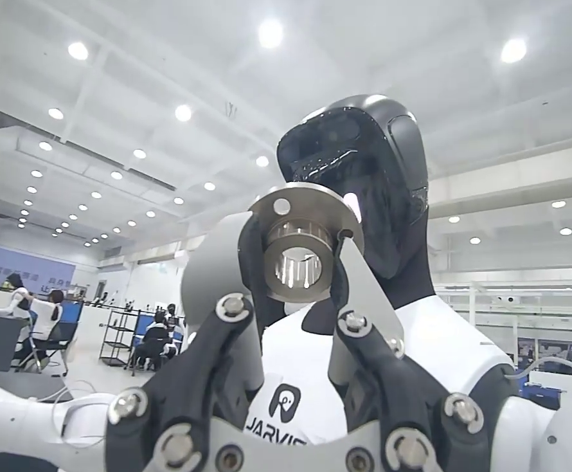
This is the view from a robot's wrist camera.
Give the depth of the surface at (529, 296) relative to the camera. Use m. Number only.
6.6
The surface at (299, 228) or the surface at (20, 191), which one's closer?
surface at (299, 228)
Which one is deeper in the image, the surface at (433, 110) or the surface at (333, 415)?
surface at (433, 110)
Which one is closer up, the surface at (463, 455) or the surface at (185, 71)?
surface at (463, 455)
